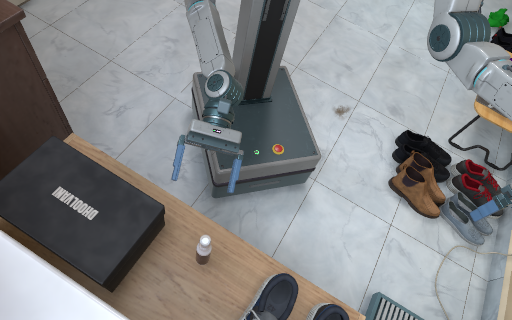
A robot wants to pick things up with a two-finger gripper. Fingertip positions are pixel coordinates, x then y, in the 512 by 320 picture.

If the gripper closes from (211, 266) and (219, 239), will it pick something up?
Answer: No

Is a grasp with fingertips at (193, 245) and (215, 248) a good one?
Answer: Yes

